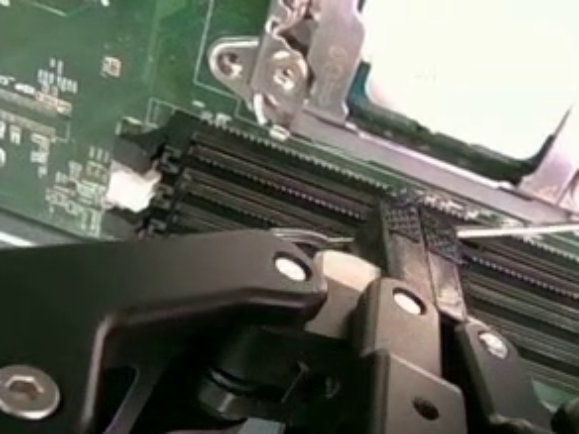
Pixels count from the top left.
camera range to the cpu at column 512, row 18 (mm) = 148
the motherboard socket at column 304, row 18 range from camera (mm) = 161
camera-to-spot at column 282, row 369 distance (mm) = 108
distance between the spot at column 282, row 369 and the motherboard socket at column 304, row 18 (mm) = 80
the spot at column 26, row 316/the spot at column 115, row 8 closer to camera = spot at column 26, row 316
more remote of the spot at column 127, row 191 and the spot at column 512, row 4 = spot at column 127, row 191
